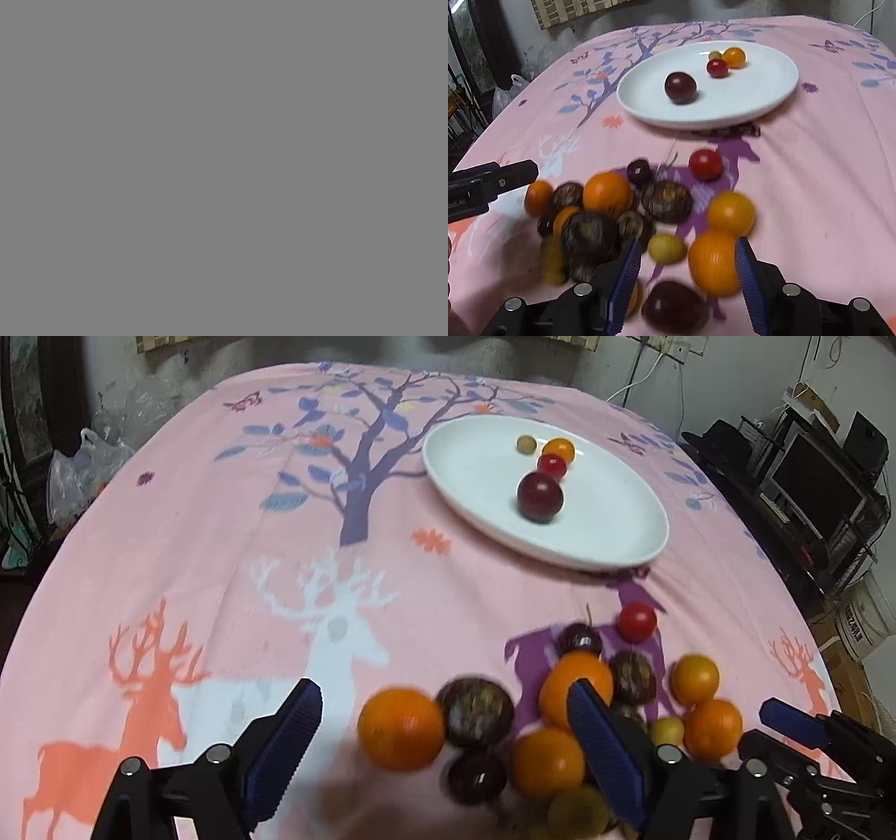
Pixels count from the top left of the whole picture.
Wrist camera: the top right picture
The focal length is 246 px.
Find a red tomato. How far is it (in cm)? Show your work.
Position in the image: (705, 164)
Edges: (688, 165), (724, 165)
Apparent span = 724 - 688 = 36 px
Actual span: about 3.3 cm
Depth = focal length * actual span / apparent span = 246 * 3.3 / 36 = 22.5 cm
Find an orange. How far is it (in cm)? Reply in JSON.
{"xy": [714, 262], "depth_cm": 14.2}
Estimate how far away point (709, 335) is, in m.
0.143
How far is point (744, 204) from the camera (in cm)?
17.3
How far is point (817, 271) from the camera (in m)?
0.153
